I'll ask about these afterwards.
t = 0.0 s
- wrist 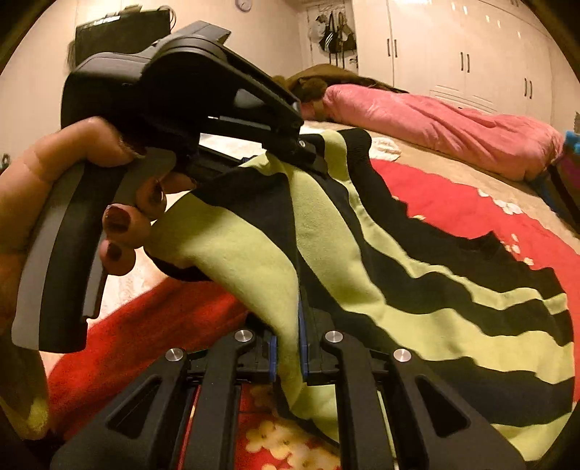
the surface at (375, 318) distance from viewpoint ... 5.2 inches.
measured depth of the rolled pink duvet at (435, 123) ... 19.3 inches.
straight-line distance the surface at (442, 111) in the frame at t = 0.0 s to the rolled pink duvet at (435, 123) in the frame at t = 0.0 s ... 3.5 inches.
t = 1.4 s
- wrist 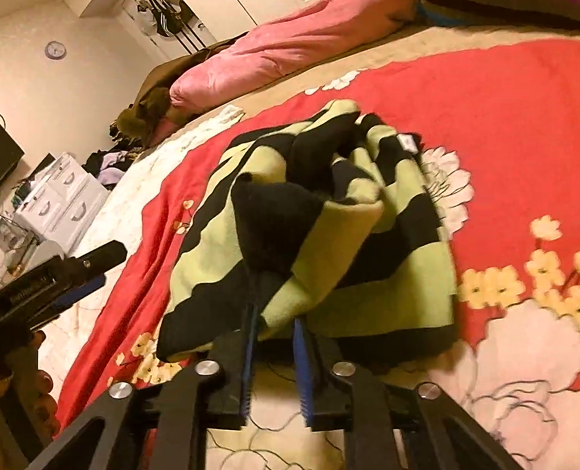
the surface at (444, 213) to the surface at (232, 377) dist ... 7.1 inches.
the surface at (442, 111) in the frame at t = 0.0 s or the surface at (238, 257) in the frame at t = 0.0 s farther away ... The surface at (442, 111) in the frame at t = 0.0 s.
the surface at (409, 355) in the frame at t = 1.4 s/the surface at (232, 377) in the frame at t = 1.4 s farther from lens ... The surface at (409, 355) in the frame at t = 1.4 s.
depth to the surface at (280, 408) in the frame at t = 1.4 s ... 5.9 inches.
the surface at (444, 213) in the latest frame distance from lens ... 7.3 inches.
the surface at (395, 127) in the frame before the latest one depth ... 23.0 inches.
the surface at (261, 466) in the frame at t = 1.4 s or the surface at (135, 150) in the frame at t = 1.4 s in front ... The surface at (261, 466) in the frame at t = 1.4 s.
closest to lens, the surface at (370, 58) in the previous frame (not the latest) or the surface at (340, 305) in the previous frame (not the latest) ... The surface at (340, 305) in the previous frame (not the latest).
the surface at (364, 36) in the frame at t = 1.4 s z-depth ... 21.8 inches.
